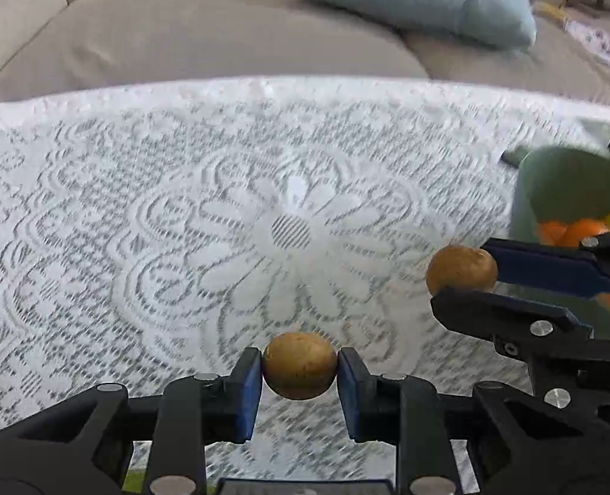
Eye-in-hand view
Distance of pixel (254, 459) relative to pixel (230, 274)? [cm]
Around 12.9 centimeters, point to point.

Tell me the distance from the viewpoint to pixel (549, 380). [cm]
10.4 centimeters or so.

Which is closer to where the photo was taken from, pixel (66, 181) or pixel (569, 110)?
Pixel (66, 181).

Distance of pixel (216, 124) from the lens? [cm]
I'd say 43.3 centimeters.

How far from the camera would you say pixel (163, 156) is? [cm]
38.9 centimeters, roughly.

